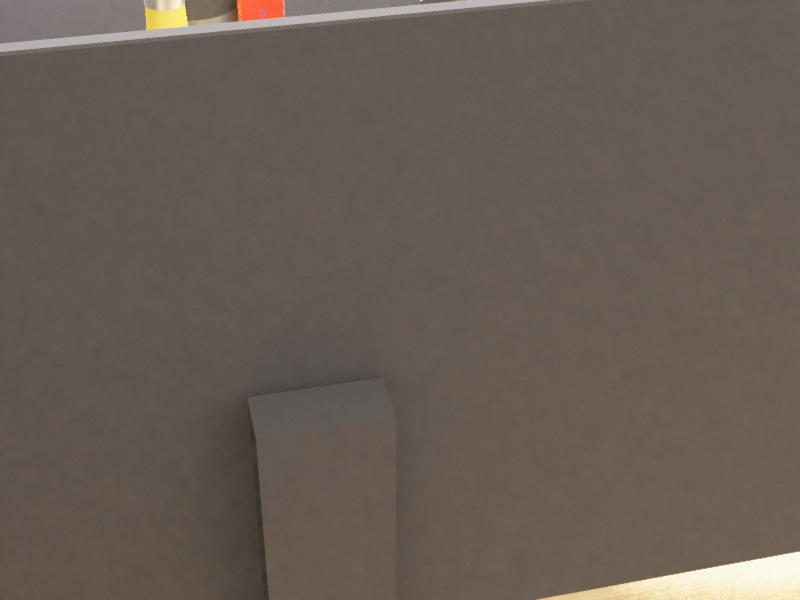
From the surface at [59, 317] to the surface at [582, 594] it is 17.1 inches.
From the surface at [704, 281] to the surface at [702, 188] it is 1.9 inches.
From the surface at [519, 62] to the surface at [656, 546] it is 11.1 inches.
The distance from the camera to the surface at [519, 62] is 18.1 inches.
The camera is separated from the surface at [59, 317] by 18.9 inches.
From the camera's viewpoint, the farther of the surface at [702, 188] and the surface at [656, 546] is the surface at [656, 546].
